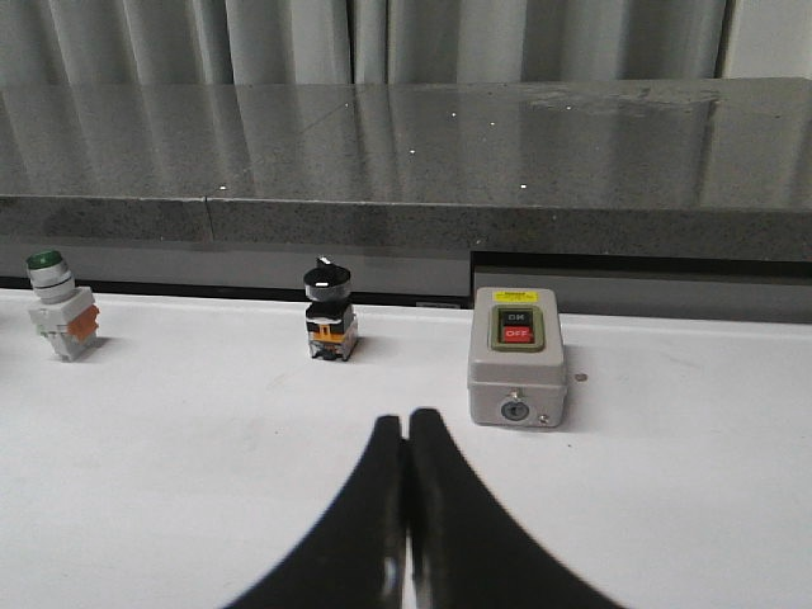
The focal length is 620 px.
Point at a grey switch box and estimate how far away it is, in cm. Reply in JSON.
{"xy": [517, 371], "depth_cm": 37.2}
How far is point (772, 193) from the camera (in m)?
0.480
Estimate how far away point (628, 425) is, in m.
0.391
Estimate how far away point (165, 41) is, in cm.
111.6
